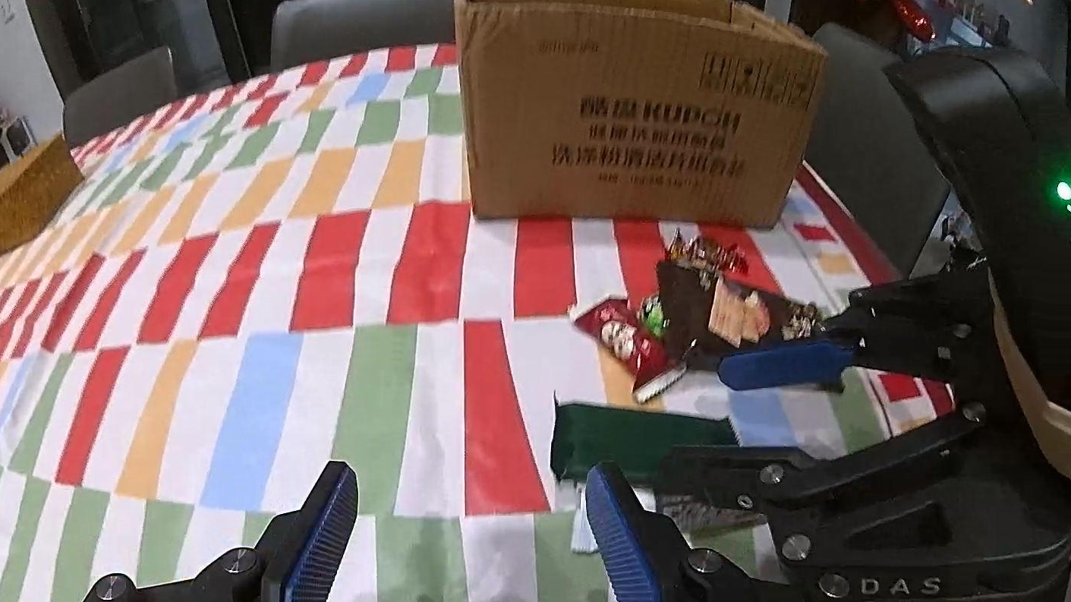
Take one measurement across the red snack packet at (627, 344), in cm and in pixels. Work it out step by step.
Actual size ≈ 5.7 cm
Endpoints: (595, 304), (663, 390)
Apparent size = √((663 − 595)² + (390 − 304)²) = 110 px
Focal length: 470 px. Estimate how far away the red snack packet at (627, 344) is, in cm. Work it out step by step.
Distance = focal length × actual size / apparent size = 470 × 5.7 / 110 = 24.4 cm
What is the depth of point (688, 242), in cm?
29.2
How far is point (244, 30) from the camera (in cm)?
257.2
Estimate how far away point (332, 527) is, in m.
0.095
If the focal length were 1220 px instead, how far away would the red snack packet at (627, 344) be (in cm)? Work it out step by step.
Distance = focal length × actual size / apparent size = 1220 × 5.7 / 110 = 63.2 cm
